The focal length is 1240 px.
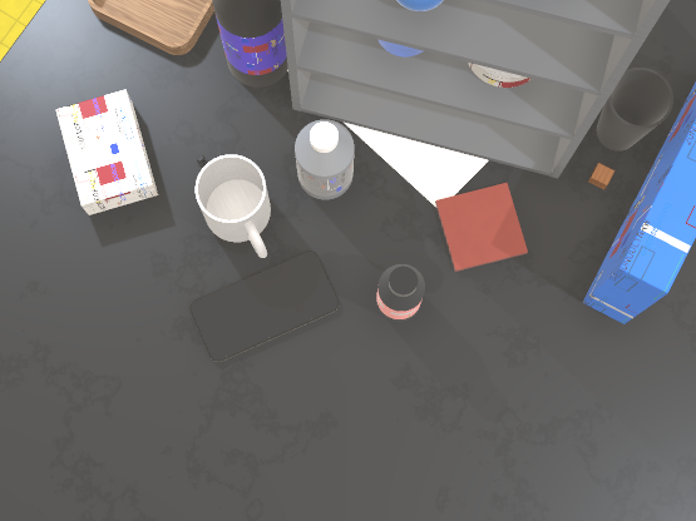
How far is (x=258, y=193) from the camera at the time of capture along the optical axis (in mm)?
1415

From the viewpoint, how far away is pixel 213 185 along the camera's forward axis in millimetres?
1403

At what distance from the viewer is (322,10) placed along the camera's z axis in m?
1.17

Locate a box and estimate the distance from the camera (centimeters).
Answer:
[691, 168], 123.2 centimeters

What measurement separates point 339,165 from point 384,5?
0.21 metres

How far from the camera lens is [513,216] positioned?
140.7 cm

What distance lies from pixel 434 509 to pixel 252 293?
30.9 centimetres

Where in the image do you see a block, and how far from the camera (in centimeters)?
(601,175), 140.5 centimeters

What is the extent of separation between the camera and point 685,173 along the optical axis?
4.038 ft

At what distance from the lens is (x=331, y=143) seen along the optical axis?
50.63 inches

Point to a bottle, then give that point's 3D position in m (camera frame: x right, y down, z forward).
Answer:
[248, 11], at (-0.100, -0.252, 1.250)

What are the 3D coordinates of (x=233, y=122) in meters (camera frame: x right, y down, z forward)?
(-0.133, -0.161, 1.437)

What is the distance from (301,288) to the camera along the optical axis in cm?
138.8

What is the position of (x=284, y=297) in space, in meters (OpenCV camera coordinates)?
(-0.072, 0.041, 1.386)

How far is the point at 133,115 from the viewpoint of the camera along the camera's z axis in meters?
1.39

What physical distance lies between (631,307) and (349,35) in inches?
16.23

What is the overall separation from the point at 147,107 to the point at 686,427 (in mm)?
708
